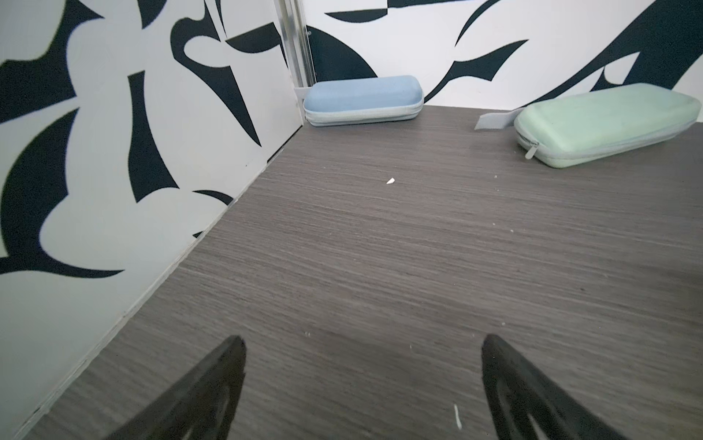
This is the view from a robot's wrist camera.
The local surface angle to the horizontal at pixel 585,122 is 10 degrees.
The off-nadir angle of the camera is 46 degrees.
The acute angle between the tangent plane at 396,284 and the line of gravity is 90 degrees.
